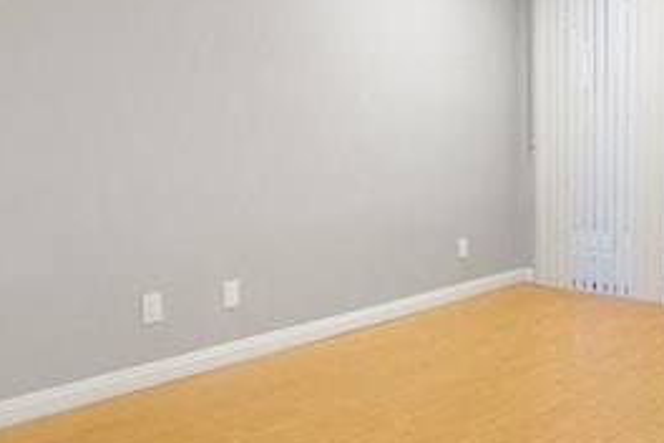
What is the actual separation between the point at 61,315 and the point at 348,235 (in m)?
1.58

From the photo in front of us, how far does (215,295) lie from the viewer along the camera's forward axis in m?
3.81

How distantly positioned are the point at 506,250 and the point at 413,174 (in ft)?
3.71

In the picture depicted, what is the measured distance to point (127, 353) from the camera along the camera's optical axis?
3.54 m

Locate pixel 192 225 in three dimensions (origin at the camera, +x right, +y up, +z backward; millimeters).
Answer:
(-619, -20, -3717)

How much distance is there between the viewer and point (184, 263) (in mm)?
3702

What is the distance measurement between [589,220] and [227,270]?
2.52 meters

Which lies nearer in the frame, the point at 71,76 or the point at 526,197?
the point at 71,76

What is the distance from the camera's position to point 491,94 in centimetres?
513

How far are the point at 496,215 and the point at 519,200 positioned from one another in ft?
0.91

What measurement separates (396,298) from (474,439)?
6.29 feet

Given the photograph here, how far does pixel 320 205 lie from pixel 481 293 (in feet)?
5.04

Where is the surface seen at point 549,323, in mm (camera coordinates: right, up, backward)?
(1288, -602, -4268)

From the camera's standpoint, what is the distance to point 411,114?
4620mm

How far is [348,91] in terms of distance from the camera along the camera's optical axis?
4.29 metres

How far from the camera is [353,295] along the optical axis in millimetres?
4383

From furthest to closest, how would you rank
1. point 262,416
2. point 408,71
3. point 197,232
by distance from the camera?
point 408,71
point 197,232
point 262,416

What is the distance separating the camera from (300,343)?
412 cm

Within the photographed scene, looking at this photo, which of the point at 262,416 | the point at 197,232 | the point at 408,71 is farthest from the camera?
the point at 408,71

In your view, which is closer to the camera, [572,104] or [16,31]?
[16,31]

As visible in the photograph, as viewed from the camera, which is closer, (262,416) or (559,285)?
(262,416)

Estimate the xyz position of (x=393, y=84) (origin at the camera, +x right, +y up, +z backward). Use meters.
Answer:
(0.39, 0.82, -4.52)

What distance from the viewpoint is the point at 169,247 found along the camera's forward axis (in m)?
3.65
